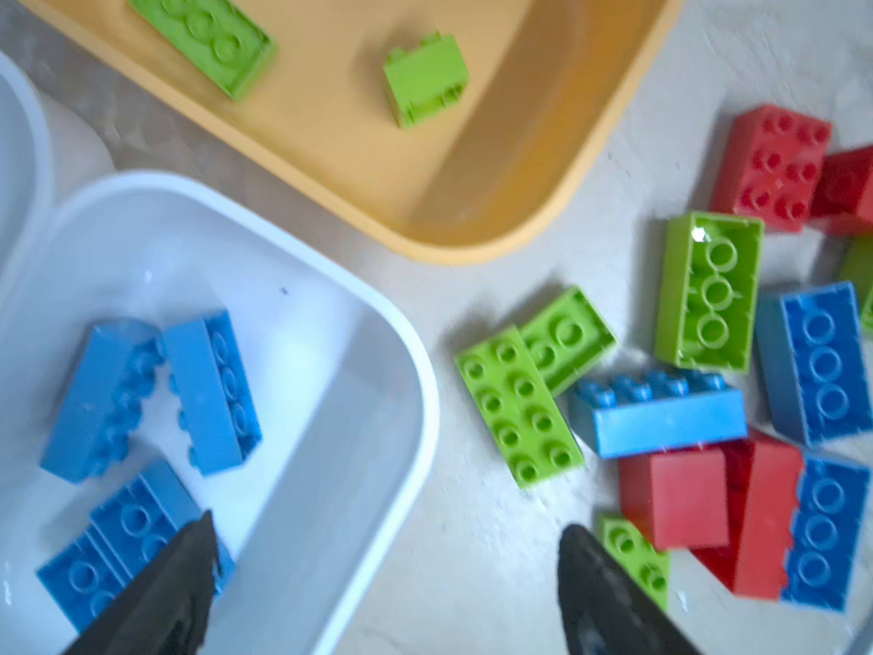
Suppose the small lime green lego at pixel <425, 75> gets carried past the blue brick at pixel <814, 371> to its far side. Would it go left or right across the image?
right
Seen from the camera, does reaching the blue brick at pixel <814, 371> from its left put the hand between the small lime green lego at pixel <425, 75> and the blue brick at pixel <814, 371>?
yes
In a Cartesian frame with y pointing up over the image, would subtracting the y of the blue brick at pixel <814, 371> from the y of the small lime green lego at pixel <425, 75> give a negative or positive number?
positive
